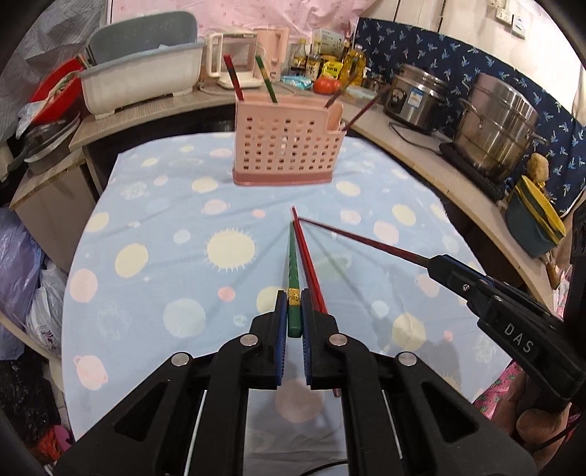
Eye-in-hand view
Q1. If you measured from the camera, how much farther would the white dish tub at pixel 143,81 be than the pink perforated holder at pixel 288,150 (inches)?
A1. around 2.9 in

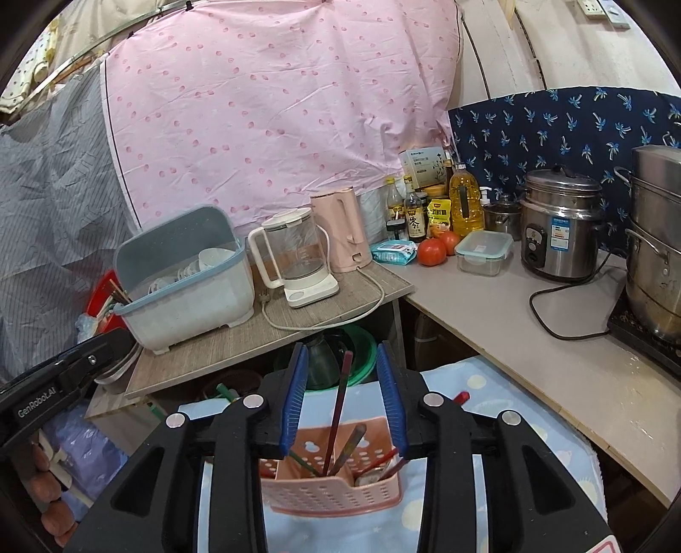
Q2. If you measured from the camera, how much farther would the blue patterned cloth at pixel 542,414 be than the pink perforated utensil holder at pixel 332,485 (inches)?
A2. around 3.6 in

